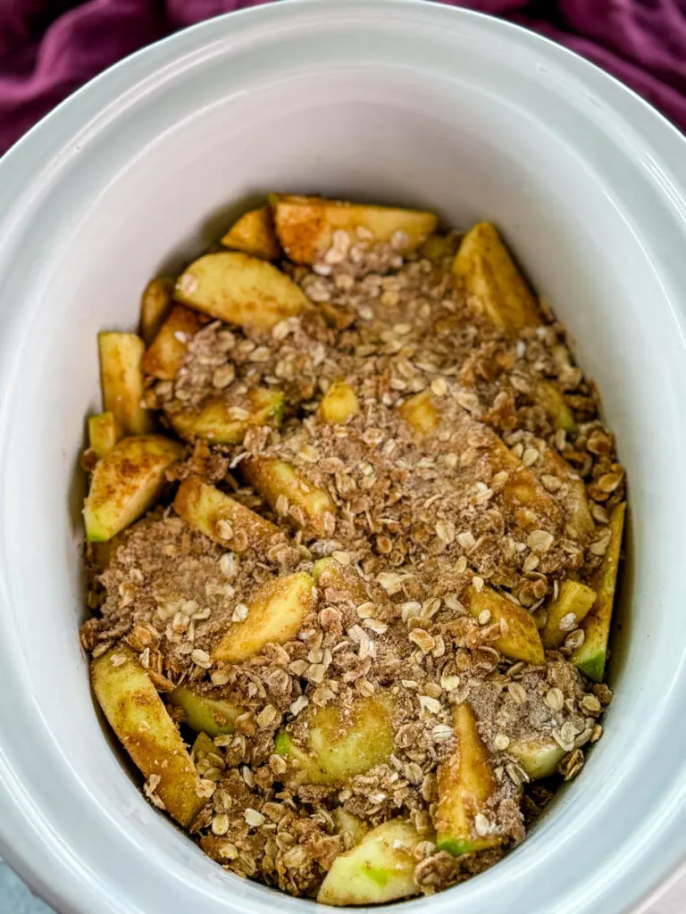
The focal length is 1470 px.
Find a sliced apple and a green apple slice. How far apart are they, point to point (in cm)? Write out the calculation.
Sliced apple: at (147, 730), depth: about 46.7 cm
Green apple slice: at (602, 606), depth: about 48.2 cm
Difference in the image plane: about 15.2 cm
Depth difference = 48.2 - 46.7 = 1.5 cm
Total distance = sqrt(difference in the image plane^2 + depth difference^2) = sqrt(15.2^2 + 1.5^2) = 15.3 cm
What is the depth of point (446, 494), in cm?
49.7
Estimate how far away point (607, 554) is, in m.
0.491
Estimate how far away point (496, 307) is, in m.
0.538
